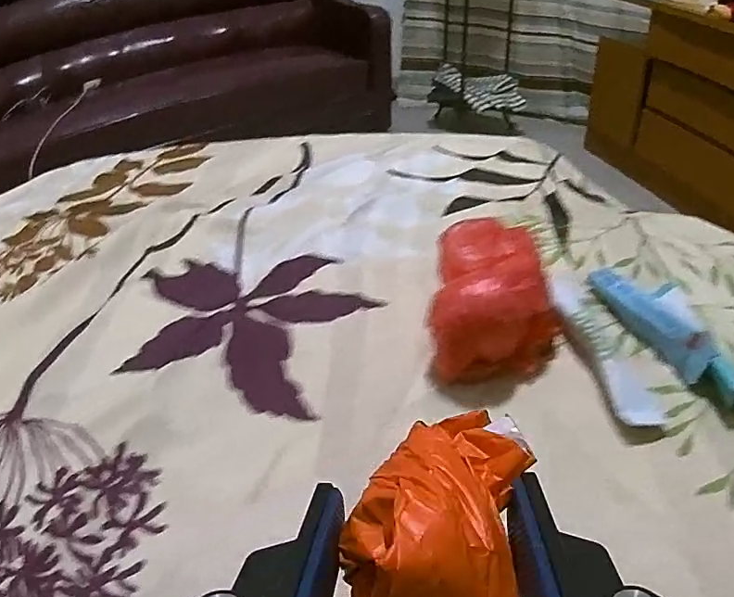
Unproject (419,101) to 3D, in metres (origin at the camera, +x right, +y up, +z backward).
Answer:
(0.228, 0.924, -2.547)

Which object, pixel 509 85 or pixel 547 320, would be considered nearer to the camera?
pixel 547 320

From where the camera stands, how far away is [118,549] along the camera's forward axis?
6.60 inches

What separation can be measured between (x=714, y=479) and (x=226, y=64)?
2181 millimetres

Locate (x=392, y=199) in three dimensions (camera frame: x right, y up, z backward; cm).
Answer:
(1.6, 6.4, -36.7)

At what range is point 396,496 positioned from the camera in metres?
0.10

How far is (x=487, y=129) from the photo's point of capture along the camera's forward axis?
2333 mm

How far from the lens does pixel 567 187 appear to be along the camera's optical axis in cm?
42.7

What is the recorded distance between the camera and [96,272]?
0.31 m

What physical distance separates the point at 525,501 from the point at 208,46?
232.4cm

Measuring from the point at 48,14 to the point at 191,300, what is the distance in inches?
86.57

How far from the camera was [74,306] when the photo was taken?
0.936 feet

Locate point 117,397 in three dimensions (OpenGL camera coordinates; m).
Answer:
(-0.109, -0.040, -0.228)

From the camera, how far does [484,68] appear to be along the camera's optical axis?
2303 mm

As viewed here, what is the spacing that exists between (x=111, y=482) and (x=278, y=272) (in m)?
0.15

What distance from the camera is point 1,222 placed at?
39.9 centimetres

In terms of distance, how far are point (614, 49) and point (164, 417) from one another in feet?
6.88

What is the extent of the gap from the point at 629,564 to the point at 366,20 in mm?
2139

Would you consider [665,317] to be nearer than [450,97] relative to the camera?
Yes

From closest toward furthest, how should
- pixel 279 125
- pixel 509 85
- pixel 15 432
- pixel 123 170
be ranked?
1. pixel 15 432
2. pixel 123 170
3. pixel 279 125
4. pixel 509 85

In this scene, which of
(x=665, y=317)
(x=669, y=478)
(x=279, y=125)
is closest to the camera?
(x=669, y=478)

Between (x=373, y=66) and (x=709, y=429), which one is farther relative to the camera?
(x=373, y=66)

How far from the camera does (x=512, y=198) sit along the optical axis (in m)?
0.40
